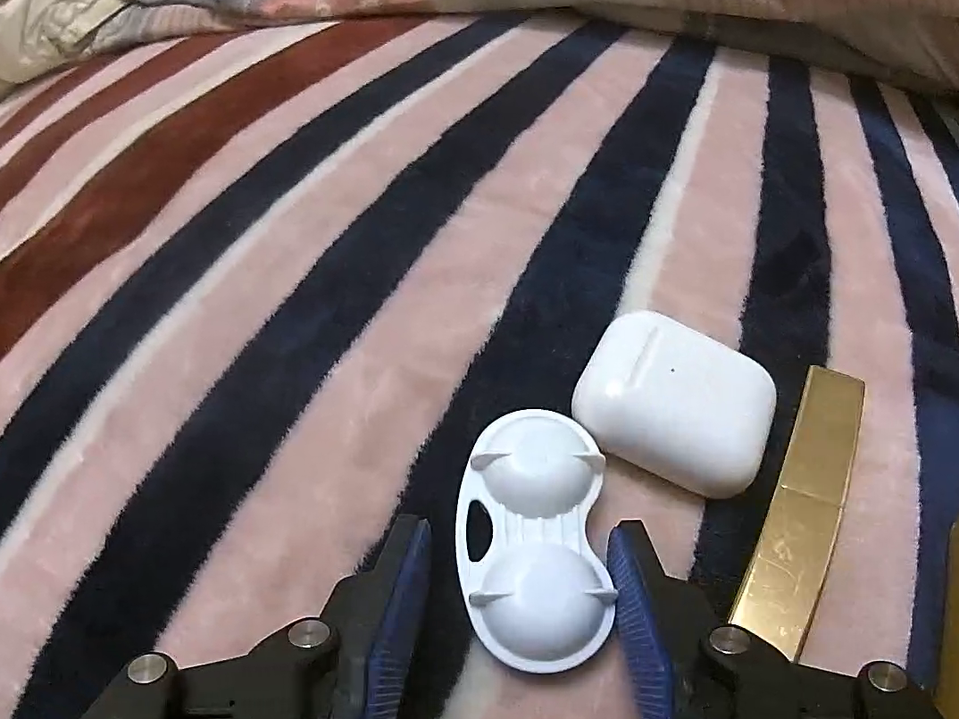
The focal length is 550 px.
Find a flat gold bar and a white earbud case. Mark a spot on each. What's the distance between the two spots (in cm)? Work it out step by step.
Flat gold bar: pixel (804, 506), depth ≈ 11.4 cm
White earbud case: pixel (678, 402), depth ≈ 12.9 cm
Gap in the image plane ≈ 3.7 cm
Depth gap = 12.9 - 11.4 = 1.5 cm
Straight-line distance = sqrt(gap in the image plane^2 + depth gap^2) = sqrt(3.7^2 + 1.5^2) = 4.0 cm
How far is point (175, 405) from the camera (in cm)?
14.0
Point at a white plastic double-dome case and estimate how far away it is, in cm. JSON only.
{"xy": [531, 557], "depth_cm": 11.0}
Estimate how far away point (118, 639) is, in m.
0.10
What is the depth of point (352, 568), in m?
0.12
